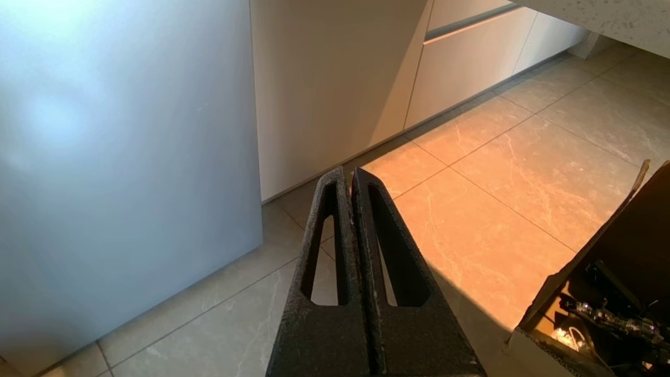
Q: Estimate the distance from the camera to the floor tiles at (478, 219). In feet, please. Roughly is fine. Tell me briefly.
A: 4 ft.
Q: What's the depth to the point at (203, 174), in feet? Roughly is fine. Tell me briefly.
A: 3 ft or so.
Q: Ranking the point at (641, 86) and the point at (518, 46) by distance from the camera, which comes out farther? Tell me briefly.
A: The point at (641, 86), it's more distant.
Q: Please report the distance between the lens and the point at (473, 58). In feet, please. Roughly is fine. Tell me briefly.
A: It's about 5 ft away.
Q: Along the viewing direction, how far away is the point at (206, 292), in feet? Roughly is fine. Tell me briefly.
A: Estimated at 3 ft.
Q: How far back from the lens is the point at (668, 112), in feet? Roughly is fine. Tell me briefly.
A: Estimated at 6 ft.
